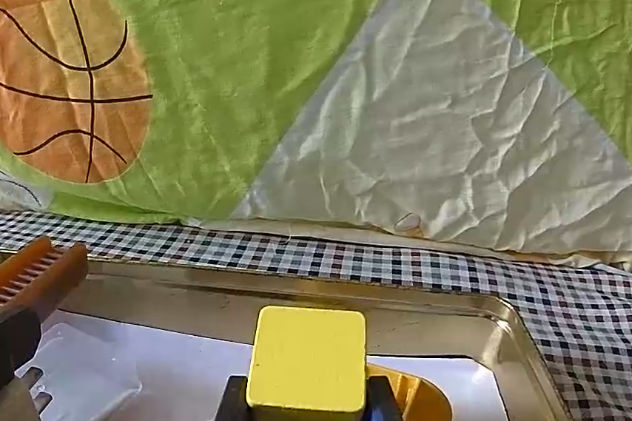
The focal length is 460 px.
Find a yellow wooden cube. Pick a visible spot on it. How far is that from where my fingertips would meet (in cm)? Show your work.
Where the fingertips would meet: pixel (307, 397), depth ≈ 12.9 cm
Yellow wooden cube: pixel (308, 382), depth ≈ 10.8 cm
Forward = object depth − fingertip depth = 10.8 − 12.9 = -2.1 cm
Right of the fingertips ≈ 0.0 cm
Down from the fingertips ≈ -1.0 cm
Distance = √(forward² + right² + down²) = √((-2.1)² + 0.0² + (-1.0)²) = 2.3 cm
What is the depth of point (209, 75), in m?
0.264
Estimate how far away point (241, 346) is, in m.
0.231
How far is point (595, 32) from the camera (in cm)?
23.6
